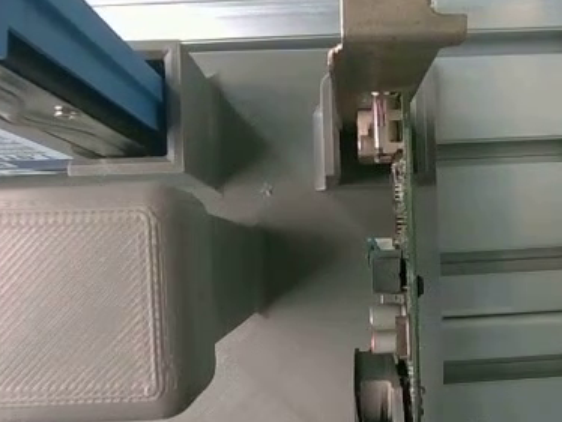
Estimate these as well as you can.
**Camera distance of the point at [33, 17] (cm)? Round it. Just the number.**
11

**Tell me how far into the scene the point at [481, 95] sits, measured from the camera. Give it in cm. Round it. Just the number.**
21

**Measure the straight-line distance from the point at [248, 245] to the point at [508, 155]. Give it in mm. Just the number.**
101

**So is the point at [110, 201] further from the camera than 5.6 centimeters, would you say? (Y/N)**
Y

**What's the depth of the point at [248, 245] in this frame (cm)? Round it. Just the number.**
19

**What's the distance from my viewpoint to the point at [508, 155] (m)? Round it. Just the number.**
0.21

